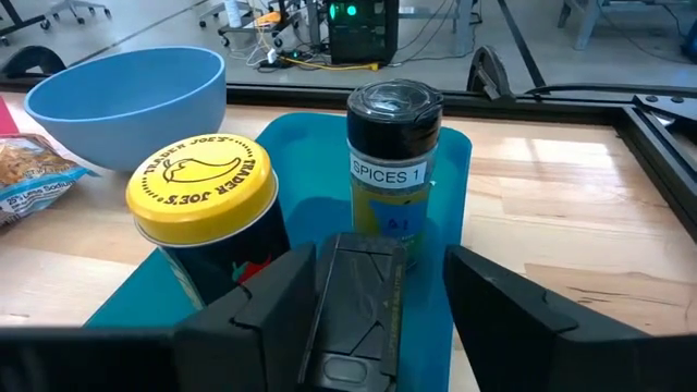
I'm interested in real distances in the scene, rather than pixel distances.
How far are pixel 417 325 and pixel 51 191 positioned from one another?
0.275 meters

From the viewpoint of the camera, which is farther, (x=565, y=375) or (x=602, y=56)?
(x=602, y=56)

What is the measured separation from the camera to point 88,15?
4145 millimetres

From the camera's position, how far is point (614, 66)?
8.348 ft

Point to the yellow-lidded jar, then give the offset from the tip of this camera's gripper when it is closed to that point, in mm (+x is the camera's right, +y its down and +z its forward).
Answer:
(207, 207), offset (-54, -15, -1)

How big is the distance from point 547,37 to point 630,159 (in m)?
3.427

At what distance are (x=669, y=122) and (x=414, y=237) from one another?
0.902ft

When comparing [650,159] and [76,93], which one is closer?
[650,159]

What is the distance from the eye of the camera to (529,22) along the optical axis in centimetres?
340.1

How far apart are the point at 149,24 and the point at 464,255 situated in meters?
4.649

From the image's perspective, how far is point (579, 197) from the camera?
0.265 m

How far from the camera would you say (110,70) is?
0.334m

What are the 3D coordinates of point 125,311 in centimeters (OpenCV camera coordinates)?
(-8.7, 4.5, 13.7)

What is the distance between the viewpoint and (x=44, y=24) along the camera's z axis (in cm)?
389.9

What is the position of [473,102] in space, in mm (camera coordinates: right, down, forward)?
(123, -94, 351)

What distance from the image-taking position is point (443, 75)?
8.415 ft

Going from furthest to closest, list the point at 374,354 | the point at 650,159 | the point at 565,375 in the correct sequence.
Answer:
the point at 650,159, the point at 374,354, the point at 565,375

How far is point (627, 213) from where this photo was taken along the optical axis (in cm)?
25.0
